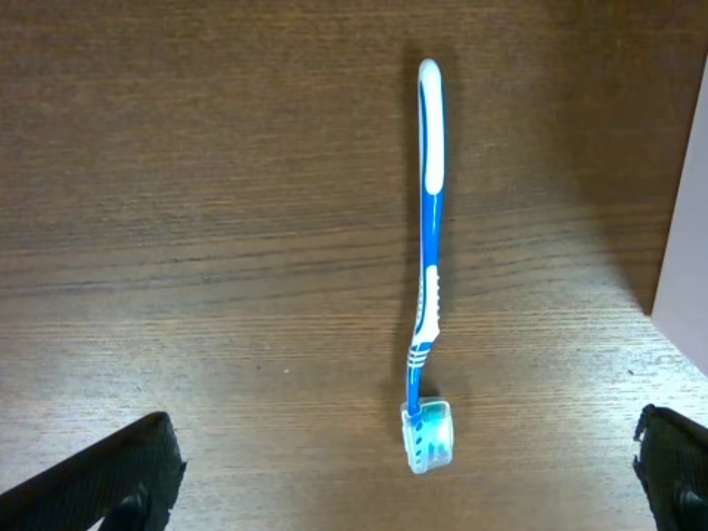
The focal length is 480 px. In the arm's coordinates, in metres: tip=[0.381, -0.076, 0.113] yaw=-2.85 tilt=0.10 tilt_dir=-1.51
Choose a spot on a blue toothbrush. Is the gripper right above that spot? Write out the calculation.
Blue toothbrush: at (424, 412)
Where the gripper would land: (406, 245)
Gap right in the picture: about 0.009 m
Gap up in the picture: about -0.082 m
Picture right, in the arm's axes = (cos(yaw), sin(yaw)) = (cos(-2.85), sin(-2.85)) = (-0.958, -0.287)
Picture up, in the arm's axes = (-sin(yaw), cos(yaw)) = (0.287, -0.958)
Move = gap right * picture right + gap up * picture up = 0.009 * (-0.958, -0.287) + (-0.082) * (0.287, -0.958) = (-0.032, 0.076) m
Goal = tip + move = (0.381, -0.076) + (-0.032, 0.076) = (0.349, 0.000) m
Length of the move = sqrt((-0.032)^2 + 0.076^2) = 0.082 m
Lined up (within 0.02 m)? 0.082 >= 0.02, so no
